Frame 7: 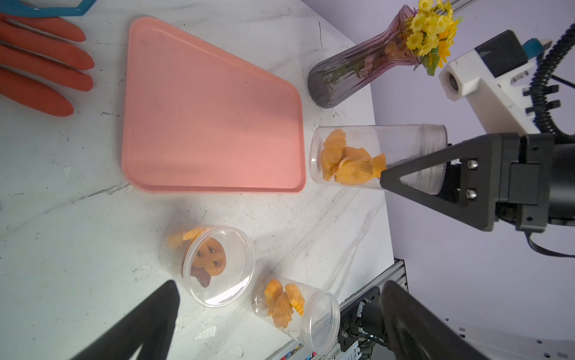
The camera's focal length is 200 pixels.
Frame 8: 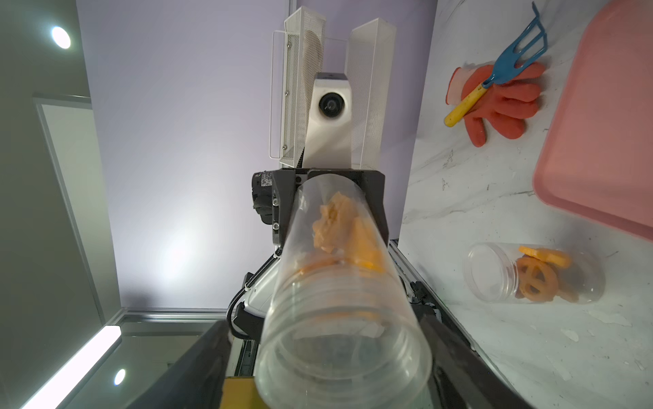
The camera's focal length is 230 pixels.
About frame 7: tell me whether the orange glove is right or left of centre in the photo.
left

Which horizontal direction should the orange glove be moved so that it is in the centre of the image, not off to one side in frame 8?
left

